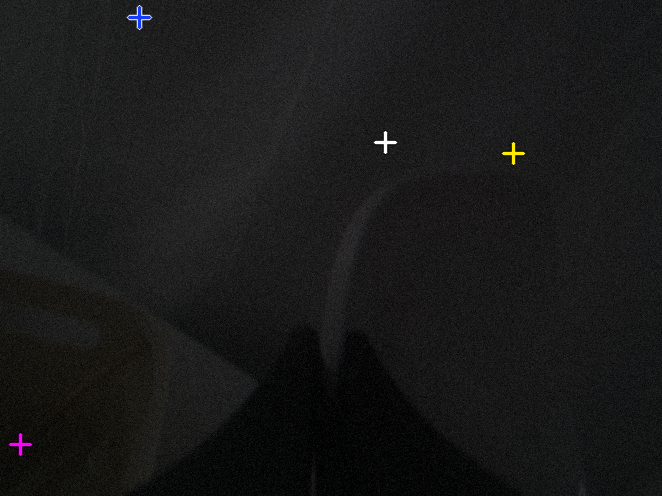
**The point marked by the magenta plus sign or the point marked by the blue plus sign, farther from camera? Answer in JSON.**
{"value": "point marked by the blue plus sign"}

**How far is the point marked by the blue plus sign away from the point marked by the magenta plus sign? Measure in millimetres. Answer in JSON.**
{"value_mm": 395}

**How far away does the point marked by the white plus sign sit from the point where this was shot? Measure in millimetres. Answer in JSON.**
{"value_mm": 458}

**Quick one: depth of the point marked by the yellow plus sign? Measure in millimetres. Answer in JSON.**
{"value_mm": 421}

